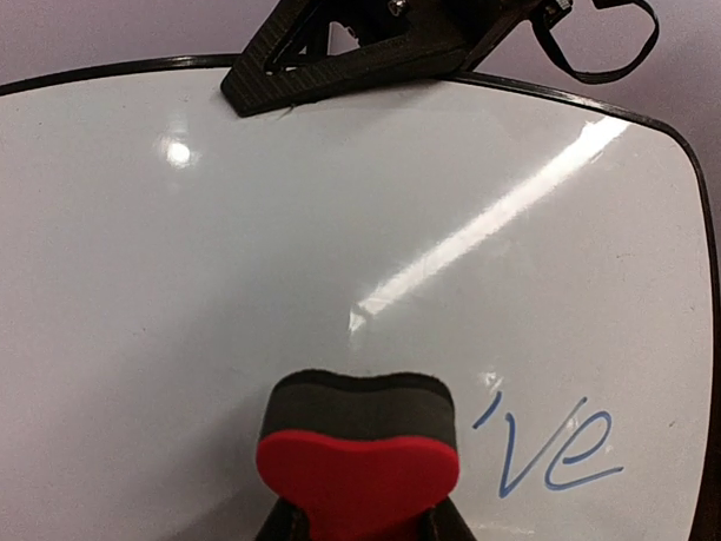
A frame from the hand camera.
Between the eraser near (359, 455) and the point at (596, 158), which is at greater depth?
The point at (596, 158)

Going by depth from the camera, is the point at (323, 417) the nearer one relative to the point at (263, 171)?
Yep

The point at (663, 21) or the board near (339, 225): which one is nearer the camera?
The board near (339, 225)

